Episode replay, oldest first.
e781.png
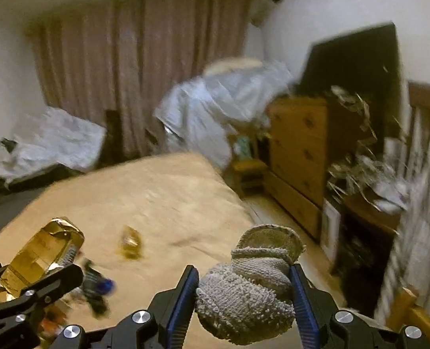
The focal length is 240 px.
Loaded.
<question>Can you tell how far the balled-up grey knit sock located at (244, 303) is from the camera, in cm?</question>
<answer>9 cm</answer>
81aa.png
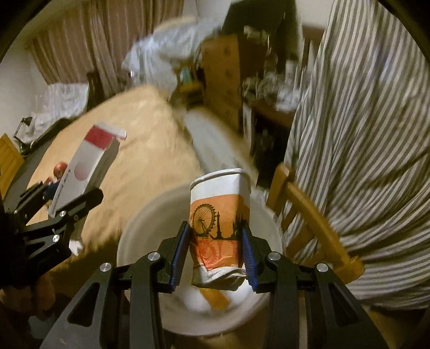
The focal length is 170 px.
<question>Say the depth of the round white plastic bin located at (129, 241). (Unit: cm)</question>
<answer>26 cm</answer>
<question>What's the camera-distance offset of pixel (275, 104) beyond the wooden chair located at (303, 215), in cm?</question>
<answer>50 cm</answer>
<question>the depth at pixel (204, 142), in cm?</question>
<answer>134 cm</answer>
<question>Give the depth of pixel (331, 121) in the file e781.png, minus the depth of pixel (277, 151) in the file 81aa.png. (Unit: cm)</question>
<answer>39 cm</answer>
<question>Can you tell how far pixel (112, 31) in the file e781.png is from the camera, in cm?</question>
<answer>233 cm</answer>
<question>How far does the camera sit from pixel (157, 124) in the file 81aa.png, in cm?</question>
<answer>55 cm</answer>
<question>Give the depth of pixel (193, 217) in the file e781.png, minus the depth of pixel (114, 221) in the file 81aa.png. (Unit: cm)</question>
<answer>38 cm</answer>
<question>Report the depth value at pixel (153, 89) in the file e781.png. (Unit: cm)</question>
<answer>263 cm</answer>
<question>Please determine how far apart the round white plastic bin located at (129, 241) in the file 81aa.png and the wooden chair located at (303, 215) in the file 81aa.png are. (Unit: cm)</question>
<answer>32 cm</answer>
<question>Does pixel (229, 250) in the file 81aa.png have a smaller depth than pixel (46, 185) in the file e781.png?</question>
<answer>yes</answer>
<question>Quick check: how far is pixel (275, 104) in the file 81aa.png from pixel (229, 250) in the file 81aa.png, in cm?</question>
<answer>86 cm</answer>
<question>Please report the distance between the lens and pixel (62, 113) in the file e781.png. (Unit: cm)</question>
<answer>238 cm</answer>
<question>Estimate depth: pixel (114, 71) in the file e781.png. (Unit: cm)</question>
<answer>249 cm</answer>
